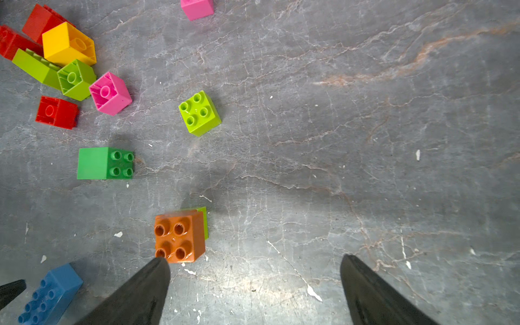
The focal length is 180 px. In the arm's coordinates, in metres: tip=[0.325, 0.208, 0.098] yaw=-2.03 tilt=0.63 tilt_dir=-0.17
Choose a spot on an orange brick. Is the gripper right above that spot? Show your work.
Orange brick: pixel (179, 236)
Spot straight below the gripper: (273, 229)
Error right in the picture ≈ -0.063 m
Error up in the picture ≈ 0.005 m, ignoring height (the point only appears below the landing spot because of the viewpoint)
Picture right, in the arm's axes = (cos(yaw), sin(yaw)) = (cos(-2.03), sin(-2.03)) = (-0.443, -0.896)
Picture up, in the arm's axes = (-sin(yaw), cos(yaw)) = (0.896, -0.443)
Move = error right × picture right + error up × picture up = -0.063 × (-0.443, -0.896) + 0.005 × (0.896, -0.443) = (0.032, 0.054) m
Target = tip + move = (0.325, 0.208) + (0.032, 0.054) = (0.357, 0.262) m
Length of the move = √(0.032² + 0.054²) = 0.063 m
Lined up (within 0.02 m)? 0.063 ≥ 0.02, so no
